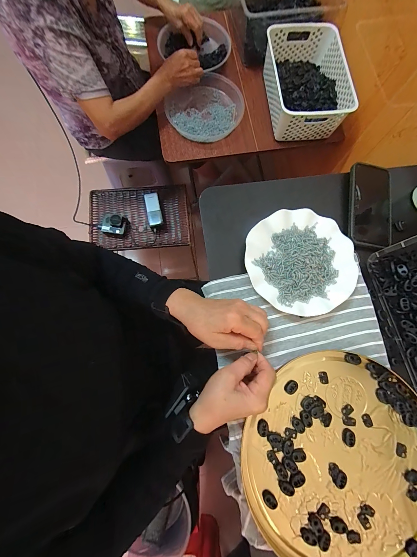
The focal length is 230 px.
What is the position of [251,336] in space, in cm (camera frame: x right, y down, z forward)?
(5.9, 7.9, 31.9)

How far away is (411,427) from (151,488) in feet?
1.282

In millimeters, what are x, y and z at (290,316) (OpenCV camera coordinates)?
(139, 64, 395)

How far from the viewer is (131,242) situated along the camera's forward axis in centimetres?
86.6

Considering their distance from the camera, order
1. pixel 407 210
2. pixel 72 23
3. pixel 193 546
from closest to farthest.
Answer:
pixel 407 210 → pixel 72 23 → pixel 193 546

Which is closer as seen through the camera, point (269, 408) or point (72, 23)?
point (269, 408)

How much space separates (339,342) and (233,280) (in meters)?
0.204

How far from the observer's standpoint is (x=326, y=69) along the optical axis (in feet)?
2.433

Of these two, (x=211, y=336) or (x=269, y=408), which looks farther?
(x=269, y=408)

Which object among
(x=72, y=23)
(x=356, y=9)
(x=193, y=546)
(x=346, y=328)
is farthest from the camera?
(x=193, y=546)

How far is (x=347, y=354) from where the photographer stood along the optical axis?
381 mm

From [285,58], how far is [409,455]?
41.97 inches

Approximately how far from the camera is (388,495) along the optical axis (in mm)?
338

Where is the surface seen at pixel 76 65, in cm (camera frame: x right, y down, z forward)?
(-31.3, -50.6, 55.4)

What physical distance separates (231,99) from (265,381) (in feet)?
2.783

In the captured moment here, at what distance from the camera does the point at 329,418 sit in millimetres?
355

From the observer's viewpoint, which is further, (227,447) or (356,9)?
(356,9)

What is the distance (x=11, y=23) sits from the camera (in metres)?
0.543

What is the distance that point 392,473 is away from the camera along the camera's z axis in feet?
1.130

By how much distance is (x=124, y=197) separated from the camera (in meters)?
0.905

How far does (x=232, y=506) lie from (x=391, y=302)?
108.4 centimetres

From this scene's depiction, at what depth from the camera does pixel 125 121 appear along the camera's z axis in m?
0.660

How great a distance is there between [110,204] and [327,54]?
2.847 ft
